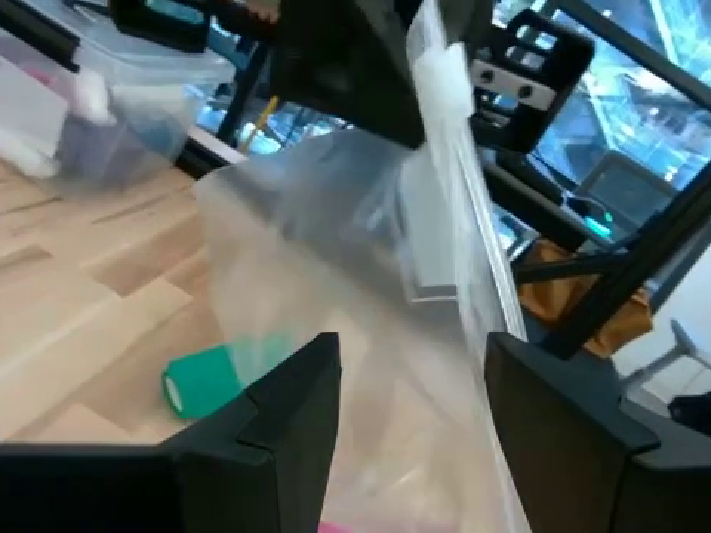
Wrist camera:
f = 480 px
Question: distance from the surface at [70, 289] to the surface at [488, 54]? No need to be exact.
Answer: roughly 0.40 metres

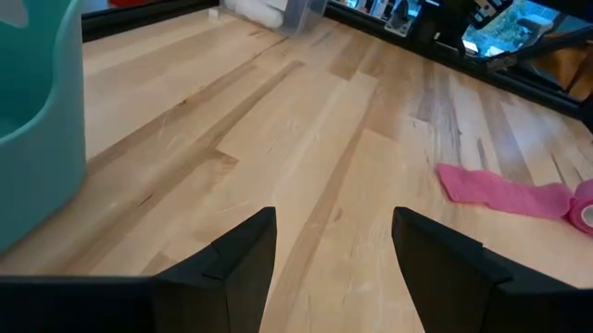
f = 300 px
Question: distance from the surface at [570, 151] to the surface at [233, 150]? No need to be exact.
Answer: roughly 0.58 metres

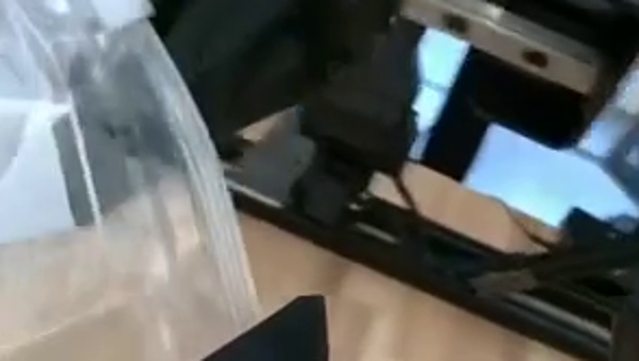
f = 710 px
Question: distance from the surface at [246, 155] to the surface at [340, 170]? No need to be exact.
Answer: roughly 0.10 metres

